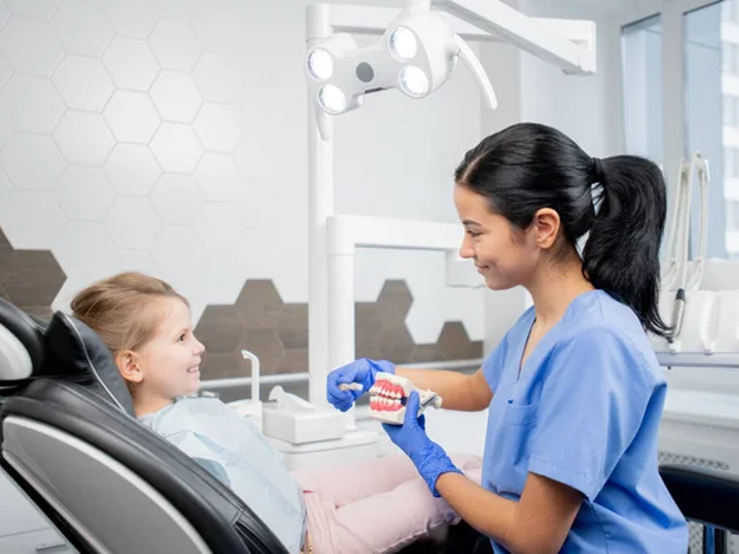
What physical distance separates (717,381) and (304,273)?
143cm

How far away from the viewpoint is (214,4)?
2111mm

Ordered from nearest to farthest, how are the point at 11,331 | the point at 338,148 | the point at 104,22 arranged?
the point at 11,331 → the point at 104,22 → the point at 338,148

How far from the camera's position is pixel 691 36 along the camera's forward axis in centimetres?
250

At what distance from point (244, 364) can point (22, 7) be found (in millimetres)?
1093

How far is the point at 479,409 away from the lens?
60.9 inches

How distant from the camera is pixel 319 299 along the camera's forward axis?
1.58 meters

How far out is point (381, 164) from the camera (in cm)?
244

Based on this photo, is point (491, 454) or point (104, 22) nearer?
point (491, 454)

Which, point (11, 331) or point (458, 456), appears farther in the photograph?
point (458, 456)

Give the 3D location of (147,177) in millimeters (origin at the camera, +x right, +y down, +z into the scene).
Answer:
(-602, -269, 1983)

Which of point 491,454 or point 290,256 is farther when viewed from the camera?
point 290,256

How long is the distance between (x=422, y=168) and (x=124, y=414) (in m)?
1.89

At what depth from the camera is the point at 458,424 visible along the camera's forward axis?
7.72 feet

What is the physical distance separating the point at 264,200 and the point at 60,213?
58 cm

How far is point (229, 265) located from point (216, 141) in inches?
14.0

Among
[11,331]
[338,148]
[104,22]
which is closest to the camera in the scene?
[11,331]

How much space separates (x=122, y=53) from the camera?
1953 millimetres

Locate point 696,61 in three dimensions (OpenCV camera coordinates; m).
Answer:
(1.11, -0.73, 2.50)

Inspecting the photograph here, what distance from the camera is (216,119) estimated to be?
211 centimetres

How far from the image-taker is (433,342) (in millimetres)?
2553

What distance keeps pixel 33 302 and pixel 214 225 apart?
1.72 ft

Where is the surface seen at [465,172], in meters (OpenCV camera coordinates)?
(0.16, -0.17, 1.21)
